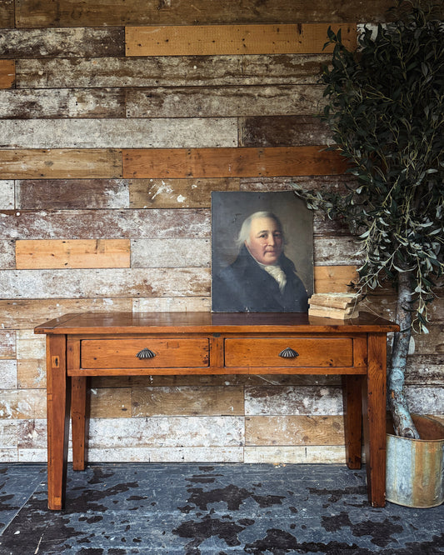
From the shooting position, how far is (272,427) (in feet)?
8.20

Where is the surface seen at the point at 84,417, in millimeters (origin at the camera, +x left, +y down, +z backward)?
(790, 807, -2422)

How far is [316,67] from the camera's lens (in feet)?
8.21

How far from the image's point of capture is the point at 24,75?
2.51m

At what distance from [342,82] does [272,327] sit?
4.85 feet

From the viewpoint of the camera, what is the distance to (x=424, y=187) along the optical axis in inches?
88.1

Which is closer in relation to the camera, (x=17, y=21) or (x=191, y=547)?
(x=191, y=547)

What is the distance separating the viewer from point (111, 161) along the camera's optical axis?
252 cm

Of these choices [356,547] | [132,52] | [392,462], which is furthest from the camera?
[132,52]

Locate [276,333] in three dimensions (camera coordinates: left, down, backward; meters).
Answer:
(-0.26, 0.27, -1.99)

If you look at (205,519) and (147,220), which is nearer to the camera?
(205,519)

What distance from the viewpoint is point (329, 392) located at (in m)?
2.51

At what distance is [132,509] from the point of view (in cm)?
199

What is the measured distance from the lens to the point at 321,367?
1990 mm

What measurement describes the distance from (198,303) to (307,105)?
1.35 meters

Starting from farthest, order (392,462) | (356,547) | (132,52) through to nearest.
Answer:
1. (132,52)
2. (392,462)
3. (356,547)

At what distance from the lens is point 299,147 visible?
2.51 metres

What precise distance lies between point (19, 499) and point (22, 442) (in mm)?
453

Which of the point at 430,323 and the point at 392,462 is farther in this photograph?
the point at 430,323

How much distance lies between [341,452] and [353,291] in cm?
96

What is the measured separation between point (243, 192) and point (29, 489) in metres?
1.99

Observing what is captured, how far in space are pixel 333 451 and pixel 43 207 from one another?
7.38 ft

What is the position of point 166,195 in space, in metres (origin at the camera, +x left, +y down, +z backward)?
(0.33, -0.49, -2.51)
